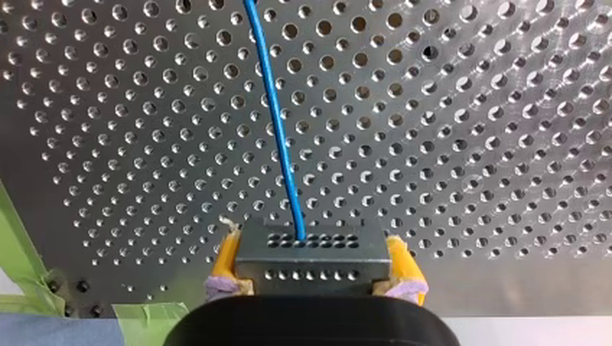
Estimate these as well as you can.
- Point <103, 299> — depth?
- roughly 39.1 cm
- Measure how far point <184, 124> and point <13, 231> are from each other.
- roughly 19.0 cm
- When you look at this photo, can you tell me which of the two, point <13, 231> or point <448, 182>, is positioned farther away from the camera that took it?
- point <13, 231>
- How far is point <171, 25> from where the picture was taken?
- roughly 26.1 cm
